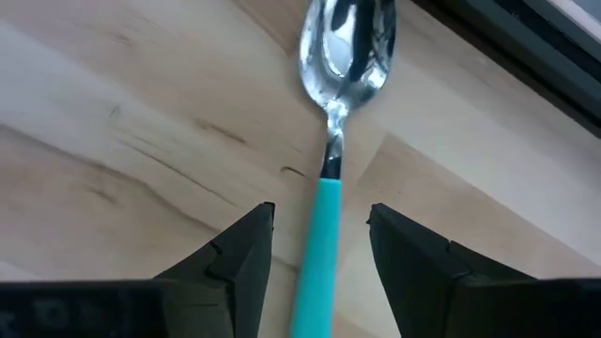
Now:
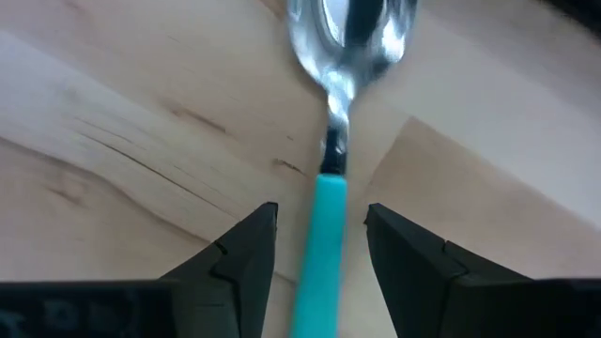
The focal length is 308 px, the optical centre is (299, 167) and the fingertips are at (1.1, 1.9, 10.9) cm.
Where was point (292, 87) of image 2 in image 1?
[298, 109]
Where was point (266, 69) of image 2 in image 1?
[277, 95]
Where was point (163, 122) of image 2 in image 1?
[193, 134]
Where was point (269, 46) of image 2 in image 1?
[281, 77]
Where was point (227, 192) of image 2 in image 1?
[243, 192]
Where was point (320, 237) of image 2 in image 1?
[320, 228]
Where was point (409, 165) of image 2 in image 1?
[388, 171]
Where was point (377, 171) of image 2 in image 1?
[363, 176]
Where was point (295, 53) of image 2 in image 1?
[303, 84]
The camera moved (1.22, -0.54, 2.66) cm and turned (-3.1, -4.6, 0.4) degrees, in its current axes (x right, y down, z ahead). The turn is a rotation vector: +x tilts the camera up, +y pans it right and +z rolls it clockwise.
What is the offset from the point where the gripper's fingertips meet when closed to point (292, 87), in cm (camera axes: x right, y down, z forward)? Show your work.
In image 1: (298, 109)
Lens distortion: small
Corrected for the turn = (298, 109) rotated by (3.1, 4.6, -0.4) degrees = (322, 91)
Shift in x = 322 - 292 = 30 px
Pixels from centre = 322 - 299 = 23 px
Depth = (focal length × move right - pixels from centre × move ahead) / shift = (308 × 1.22 - 23 × 2.66) / 30 = (375.76 - 61.18) / 30 = 314.58 / 30 = 10.5 cm
Right of the camera = (x - centre x) × depth / focal length = (292 - 299) × 10.5 / 308 = -0.2 cm
Down from the camera = (y - centre y) × depth / focal length = (87 - 167) × 10.5 / 308 = -2.7 cm
From the fingertips = (right, down, depth) - fingertips = (-0.2, -2.7, 10.5) - (1.1, 1.9, 10.9) = (-1.3, -4.6, -0.4) cm
Would closing now pinch that exact spot? no
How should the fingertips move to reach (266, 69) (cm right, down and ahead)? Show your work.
In image 1: (277, 95)
Lens distortion: small
Corrected for the turn = (277, 95) rotated by (3.1, 4.6, -0.4) degrees = (301, 77)
Shift in x = 301 - 266 = 35 px
Pixels from centre = 301 - 299 = 2 px
Depth = (focal length × move right - pixels from centre × move ahead) / shift = (308 × 1.22 - 2 × 2.66) / 35 = (375.76 - 5.32) / 35 = 370.44 / 35 = 10.6 cm
Right of the camera = (x - centre x) × depth / focal length = (266 - 299) × 10.6 / 308 = -1.1 cm
Down from the camera = (y - centre y) × depth / focal length = (69 - 167) × 10.6 / 308 = -3.4 cm
From the fingertips = (right, down, depth) - fingertips = (-1.1, -3.4, 10.6) - (1.1, 1.9, 10.9) = (-2.2, -5.3, -0.3) cm
Would closing now pinch that exact spot? no
